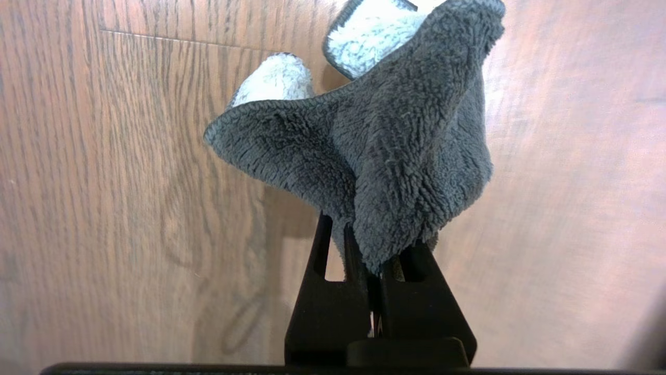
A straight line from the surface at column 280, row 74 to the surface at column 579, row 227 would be 0.28 m long.
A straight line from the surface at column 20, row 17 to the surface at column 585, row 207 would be 0.45 m long.
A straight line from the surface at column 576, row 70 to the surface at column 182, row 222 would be 0.32 m long.
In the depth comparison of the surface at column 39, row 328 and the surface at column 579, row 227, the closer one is the surface at column 579, row 227.
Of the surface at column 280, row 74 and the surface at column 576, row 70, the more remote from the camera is the surface at column 576, row 70.
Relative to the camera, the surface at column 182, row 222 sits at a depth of 0.28 m.
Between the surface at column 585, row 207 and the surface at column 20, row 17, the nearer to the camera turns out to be the surface at column 20, row 17.
